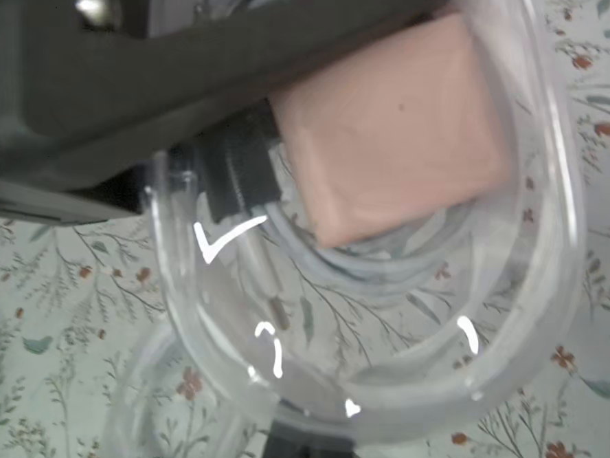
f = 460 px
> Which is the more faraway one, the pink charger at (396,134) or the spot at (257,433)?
From the camera's viewpoint, the farther of the pink charger at (396,134) and the spot at (257,433) is the spot at (257,433).
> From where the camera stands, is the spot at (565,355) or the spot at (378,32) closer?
Between the spot at (565,355) and the spot at (378,32), the one closer to the camera is the spot at (378,32).
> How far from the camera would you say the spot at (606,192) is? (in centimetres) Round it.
The distance from the camera to the spot at (606,192) is 33 cm.
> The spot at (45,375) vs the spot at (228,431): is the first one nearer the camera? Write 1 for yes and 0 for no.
0
